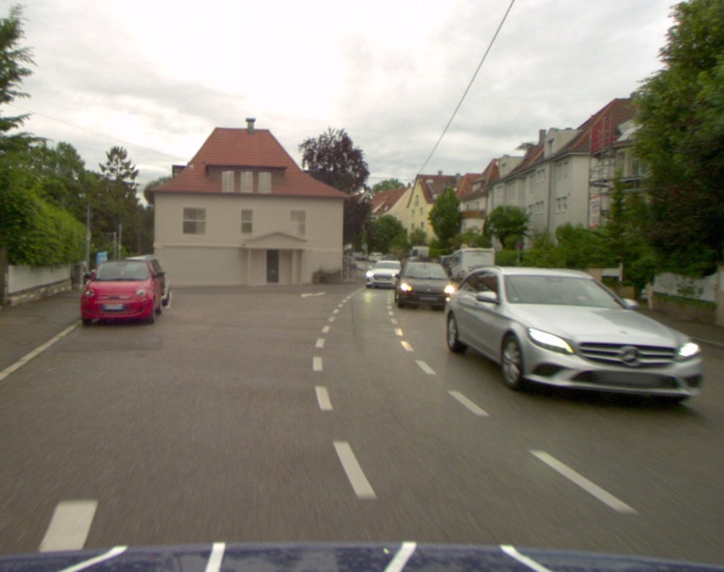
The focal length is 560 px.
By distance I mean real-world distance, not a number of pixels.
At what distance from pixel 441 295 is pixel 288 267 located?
24534 mm

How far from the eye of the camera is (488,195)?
81.1 metres

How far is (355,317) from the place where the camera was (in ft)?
47.4

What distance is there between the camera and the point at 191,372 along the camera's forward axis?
776 centimetres

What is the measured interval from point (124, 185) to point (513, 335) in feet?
236

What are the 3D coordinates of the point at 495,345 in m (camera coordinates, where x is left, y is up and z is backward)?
(-1.66, -0.79, -8.26)

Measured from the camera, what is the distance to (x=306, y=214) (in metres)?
44.0

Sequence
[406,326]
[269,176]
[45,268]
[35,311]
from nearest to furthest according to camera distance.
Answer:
[406,326] → [35,311] → [45,268] → [269,176]

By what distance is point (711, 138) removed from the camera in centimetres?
1553

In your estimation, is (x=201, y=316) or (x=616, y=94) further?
(x=616, y=94)

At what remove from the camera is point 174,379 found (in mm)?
7342

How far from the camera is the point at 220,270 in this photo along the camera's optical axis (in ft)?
111

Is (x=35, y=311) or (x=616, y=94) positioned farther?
(x=616, y=94)

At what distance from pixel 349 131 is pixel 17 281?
37.8 metres

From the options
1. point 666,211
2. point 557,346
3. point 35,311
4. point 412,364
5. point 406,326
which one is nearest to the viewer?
point 557,346

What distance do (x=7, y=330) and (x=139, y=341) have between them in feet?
10.7

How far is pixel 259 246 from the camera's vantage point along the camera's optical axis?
42947 mm

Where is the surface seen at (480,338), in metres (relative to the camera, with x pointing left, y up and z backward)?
(-1.58, -0.75, -8.86)

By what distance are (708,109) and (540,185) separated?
130ft

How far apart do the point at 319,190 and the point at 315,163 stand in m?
4.91

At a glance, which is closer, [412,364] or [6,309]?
[412,364]

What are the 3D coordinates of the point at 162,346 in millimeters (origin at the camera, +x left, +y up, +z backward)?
(3721, -1140, -9998)

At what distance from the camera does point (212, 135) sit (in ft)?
145
